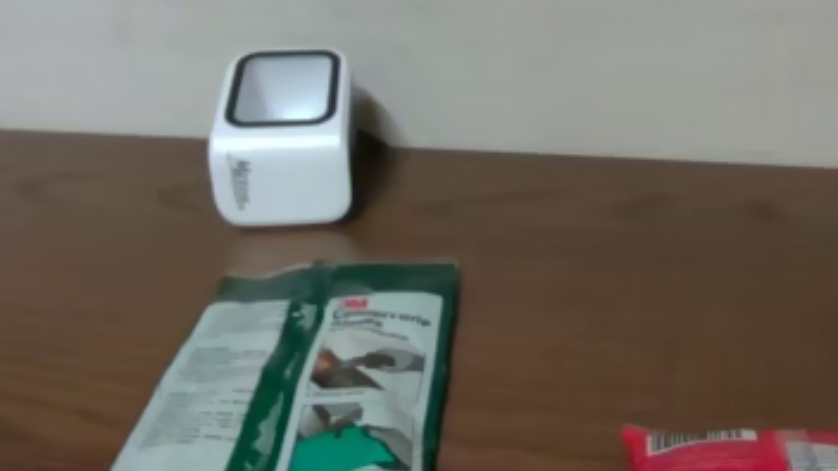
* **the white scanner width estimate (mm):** 86
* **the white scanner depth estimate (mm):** 473
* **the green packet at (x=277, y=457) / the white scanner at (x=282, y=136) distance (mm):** 229
